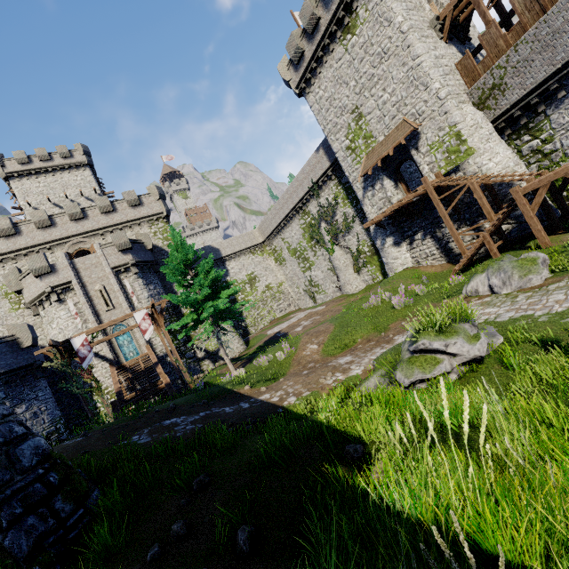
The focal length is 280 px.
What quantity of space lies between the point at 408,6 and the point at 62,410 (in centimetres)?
4085

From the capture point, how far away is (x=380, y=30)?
63.2 ft

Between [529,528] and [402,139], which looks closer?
[529,528]

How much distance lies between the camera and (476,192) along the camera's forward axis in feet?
54.7

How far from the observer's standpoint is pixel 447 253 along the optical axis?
2128 cm

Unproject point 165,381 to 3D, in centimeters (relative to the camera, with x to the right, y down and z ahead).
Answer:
(-754, 619, 1808)

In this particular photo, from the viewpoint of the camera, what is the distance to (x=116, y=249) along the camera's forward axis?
28438mm

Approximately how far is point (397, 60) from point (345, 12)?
5831 millimetres

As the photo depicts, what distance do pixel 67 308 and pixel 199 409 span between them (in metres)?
22.1

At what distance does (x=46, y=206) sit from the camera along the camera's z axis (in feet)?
131

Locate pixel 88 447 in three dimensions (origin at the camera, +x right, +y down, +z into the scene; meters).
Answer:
(-6.61, 5.50, 9.59)

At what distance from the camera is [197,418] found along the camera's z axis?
10742mm

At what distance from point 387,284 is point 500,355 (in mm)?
14829

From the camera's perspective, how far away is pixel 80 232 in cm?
3095

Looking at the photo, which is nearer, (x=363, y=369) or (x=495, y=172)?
(x=363, y=369)

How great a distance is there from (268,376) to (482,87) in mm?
21942

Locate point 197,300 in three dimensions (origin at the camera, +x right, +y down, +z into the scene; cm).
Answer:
(-584, 105, 1916)

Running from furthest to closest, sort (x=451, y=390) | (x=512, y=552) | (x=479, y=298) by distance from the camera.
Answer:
(x=479, y=298)
(x=451, y=390)
(x=512, y=552)

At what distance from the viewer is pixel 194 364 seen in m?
30.7

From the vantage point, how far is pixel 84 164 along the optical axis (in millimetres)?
43406

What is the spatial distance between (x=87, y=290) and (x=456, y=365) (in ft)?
101

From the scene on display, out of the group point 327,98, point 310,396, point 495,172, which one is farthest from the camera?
point 327,98
